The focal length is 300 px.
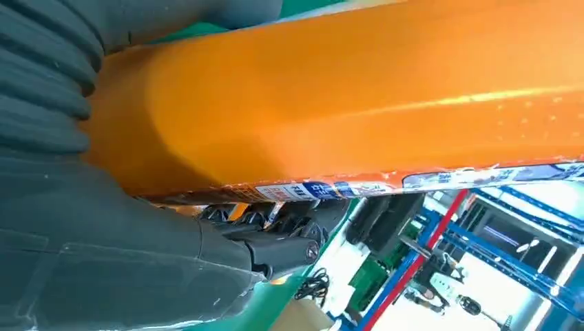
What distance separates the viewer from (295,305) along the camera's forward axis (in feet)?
2.691

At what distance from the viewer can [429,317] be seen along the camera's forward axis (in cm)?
357.8

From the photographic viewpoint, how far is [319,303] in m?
0.869

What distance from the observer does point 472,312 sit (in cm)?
328.6

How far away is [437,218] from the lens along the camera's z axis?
7.654 feet

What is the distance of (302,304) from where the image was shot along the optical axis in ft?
2.710

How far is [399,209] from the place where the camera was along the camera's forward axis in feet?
3.111

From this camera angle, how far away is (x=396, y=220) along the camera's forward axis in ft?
3.106
